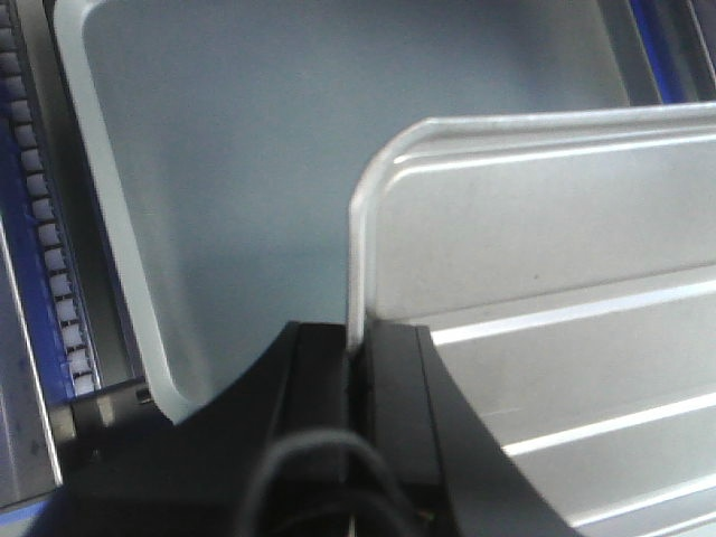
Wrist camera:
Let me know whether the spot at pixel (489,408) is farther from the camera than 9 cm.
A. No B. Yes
B
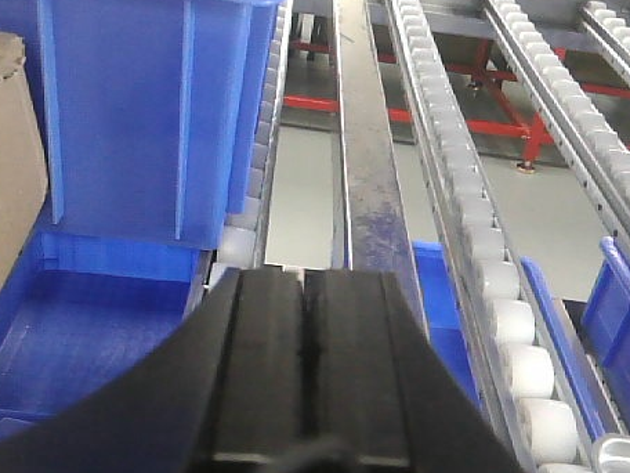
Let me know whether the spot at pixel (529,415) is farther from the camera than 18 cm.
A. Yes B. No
A
